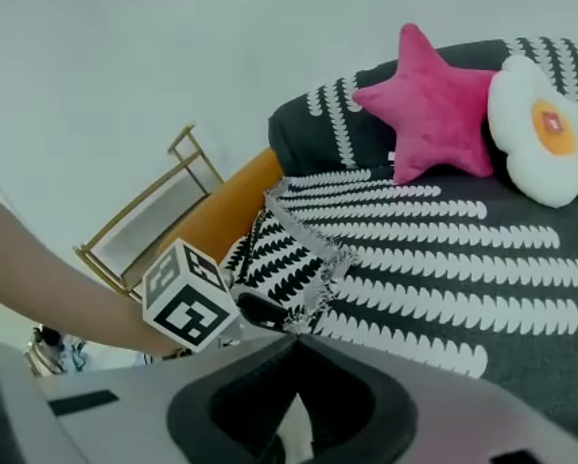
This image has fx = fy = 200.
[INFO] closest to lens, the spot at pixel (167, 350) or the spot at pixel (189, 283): The spot at pixel (189, 283)
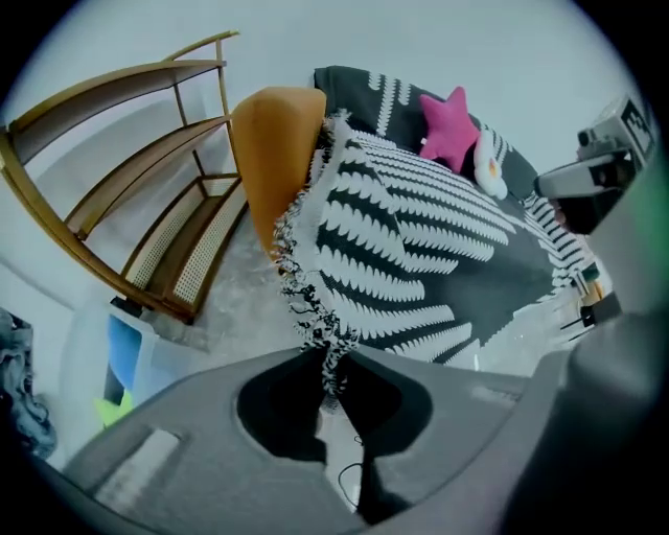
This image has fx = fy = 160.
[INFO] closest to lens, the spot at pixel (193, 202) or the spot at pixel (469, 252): The spot at pixel (469, 252)
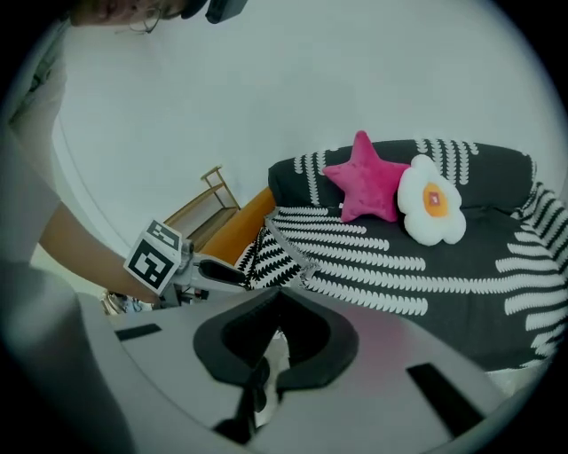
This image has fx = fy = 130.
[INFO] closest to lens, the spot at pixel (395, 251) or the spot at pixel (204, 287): The spot at pixel (204, 287)
